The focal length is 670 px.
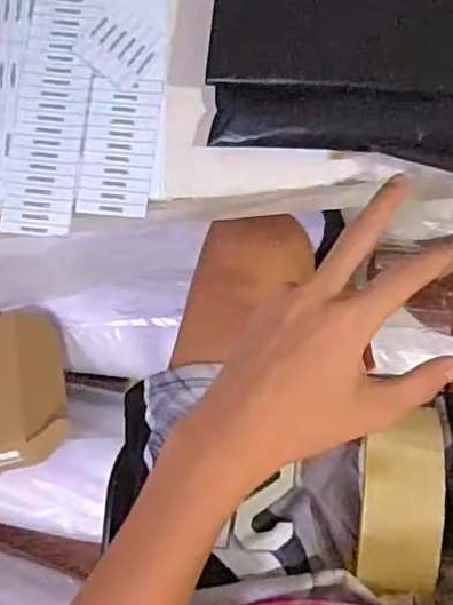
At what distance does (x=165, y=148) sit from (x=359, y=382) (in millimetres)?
192

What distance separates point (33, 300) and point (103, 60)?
0.742 meters

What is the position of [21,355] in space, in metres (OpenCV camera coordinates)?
(-0.315, 0.081, 1.056)

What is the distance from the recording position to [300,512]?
439 millimetres

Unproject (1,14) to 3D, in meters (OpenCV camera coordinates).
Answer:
(-0.142, -0.183, 0.437)

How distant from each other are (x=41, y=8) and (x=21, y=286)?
718 mm

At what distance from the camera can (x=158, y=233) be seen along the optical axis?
103.0cm

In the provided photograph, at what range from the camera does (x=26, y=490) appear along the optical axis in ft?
3.836

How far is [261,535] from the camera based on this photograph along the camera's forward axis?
1.405ft

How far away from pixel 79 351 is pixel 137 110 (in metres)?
0.763

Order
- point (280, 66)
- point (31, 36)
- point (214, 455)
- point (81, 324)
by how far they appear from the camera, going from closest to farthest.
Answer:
point (214, 455)
point (280, 66)
point (31, 36)
point (81, 324)

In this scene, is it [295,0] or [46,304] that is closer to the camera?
[295,0]

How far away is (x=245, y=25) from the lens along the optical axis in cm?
39.4

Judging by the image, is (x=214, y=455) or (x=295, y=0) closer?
(x=214, y=455)

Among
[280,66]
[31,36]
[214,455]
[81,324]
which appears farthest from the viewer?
[81,324]

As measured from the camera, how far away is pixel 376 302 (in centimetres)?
32.7

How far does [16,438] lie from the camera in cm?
104.9

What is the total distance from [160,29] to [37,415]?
0.753m

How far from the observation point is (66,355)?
1133 mm

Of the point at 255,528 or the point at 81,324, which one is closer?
the point at 255,528

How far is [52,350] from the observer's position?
41.75 inches

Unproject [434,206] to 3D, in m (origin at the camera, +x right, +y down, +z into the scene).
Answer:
(0.300, -0.139, 0.955)

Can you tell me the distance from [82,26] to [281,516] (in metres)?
0.338
